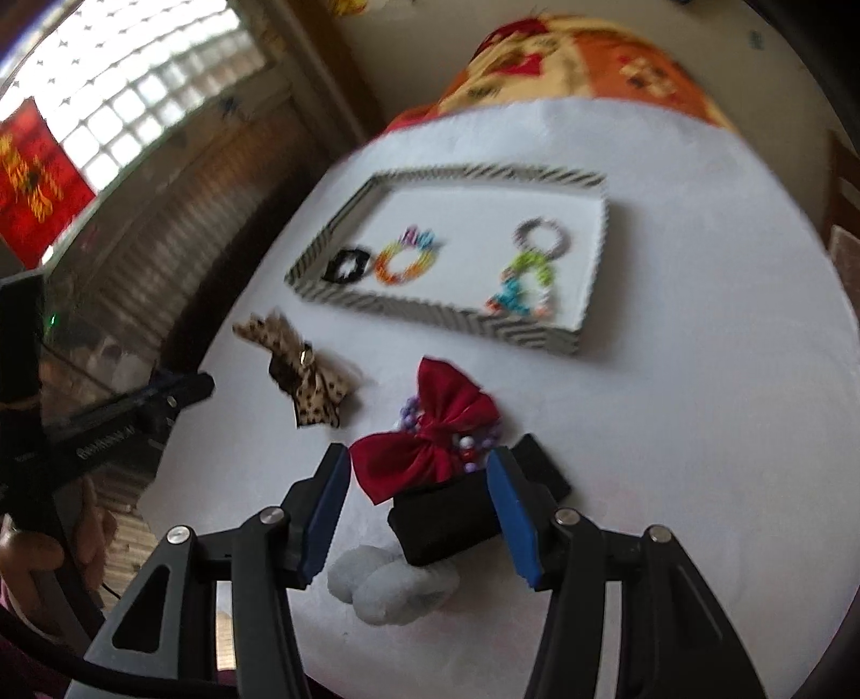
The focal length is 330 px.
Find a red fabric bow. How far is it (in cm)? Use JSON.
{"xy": [389, 462], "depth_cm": 22.1}
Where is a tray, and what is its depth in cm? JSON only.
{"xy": [473, 207], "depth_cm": 36.6}
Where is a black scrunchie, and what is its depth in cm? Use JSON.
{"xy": [359, 256], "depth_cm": 37.3}
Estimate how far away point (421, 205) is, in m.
0.41
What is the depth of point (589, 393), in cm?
21.9
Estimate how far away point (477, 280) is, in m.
0.31
